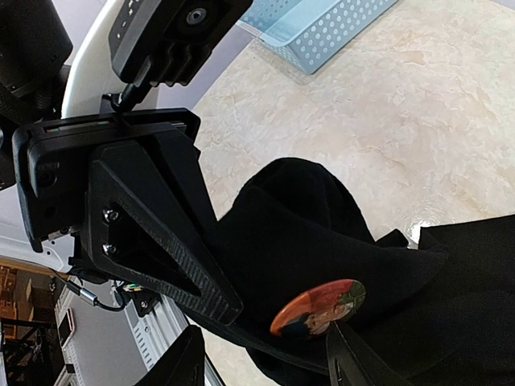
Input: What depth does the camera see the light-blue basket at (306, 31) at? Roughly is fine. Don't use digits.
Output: thirty-three centimetres
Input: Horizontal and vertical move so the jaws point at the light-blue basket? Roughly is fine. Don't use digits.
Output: right: seven centimetres and up: fifteen centimetres
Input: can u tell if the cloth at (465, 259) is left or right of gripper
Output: right
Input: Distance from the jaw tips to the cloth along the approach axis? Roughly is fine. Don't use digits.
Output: ten centimetres
